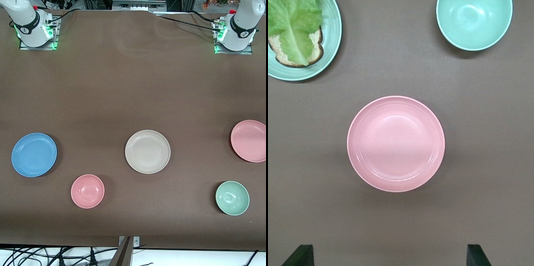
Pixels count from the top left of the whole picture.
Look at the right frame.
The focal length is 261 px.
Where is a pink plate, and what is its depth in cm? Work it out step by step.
Location: (396, 143)
Edges: (346, 143), (445, 143)
Size in the image = 445 - 346 = 99 px
Real size: about 20.0 cm
Distance = focal length * real size / size in the image = 261 * 20.0 / 99 = 52.7 cm
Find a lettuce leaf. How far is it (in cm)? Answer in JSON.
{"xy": [292, 18], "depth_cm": 47.2}
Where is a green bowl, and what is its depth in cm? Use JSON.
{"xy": [473, 17], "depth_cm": 49.5}
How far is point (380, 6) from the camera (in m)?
0.50
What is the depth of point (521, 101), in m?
0.54
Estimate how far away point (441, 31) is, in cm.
50.8
